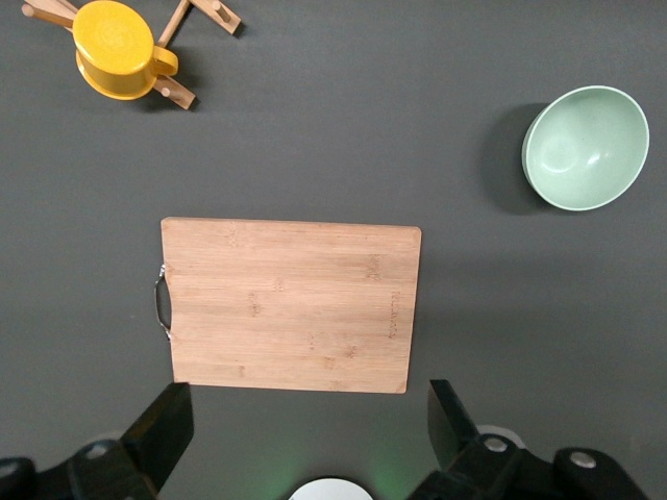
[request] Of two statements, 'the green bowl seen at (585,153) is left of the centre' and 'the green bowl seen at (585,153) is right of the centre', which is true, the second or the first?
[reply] The second.
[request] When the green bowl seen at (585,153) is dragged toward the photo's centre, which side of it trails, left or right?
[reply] Right.
